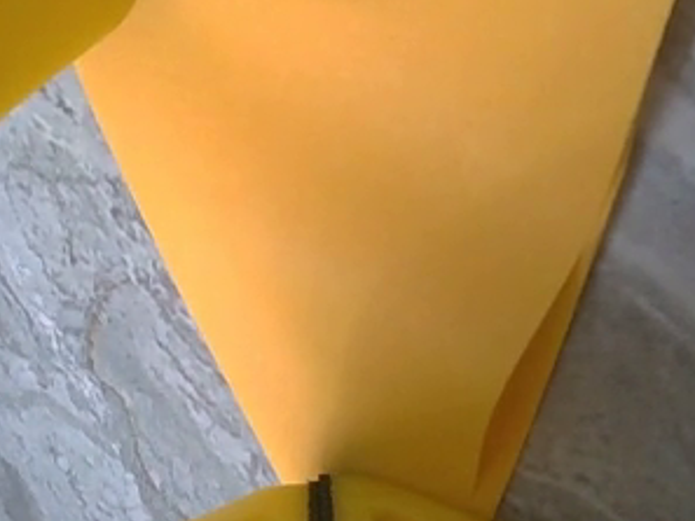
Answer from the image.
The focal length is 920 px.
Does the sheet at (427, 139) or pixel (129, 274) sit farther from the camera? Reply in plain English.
Depth comparison of the sheet at (427, 139) and pixel (129, 274): the farther is pixel (129, 274).
